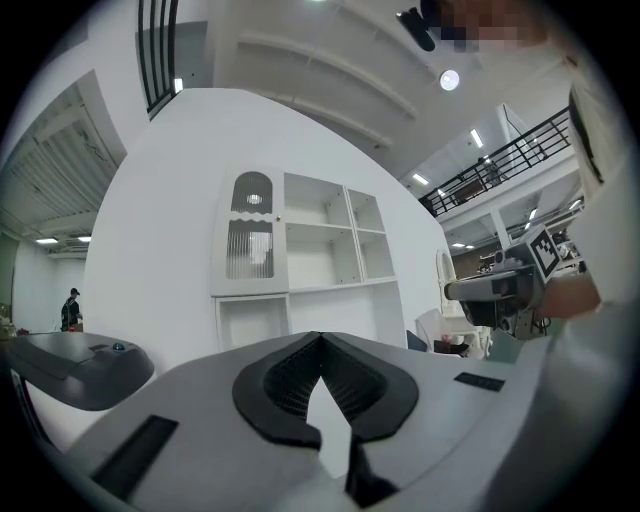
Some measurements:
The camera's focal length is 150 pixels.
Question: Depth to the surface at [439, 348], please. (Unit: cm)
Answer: 107.9 cm

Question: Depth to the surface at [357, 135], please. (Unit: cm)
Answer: 428.1 cm

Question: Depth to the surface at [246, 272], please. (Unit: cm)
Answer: 55.2 cm

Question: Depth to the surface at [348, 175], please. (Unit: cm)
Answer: 139.0 cm

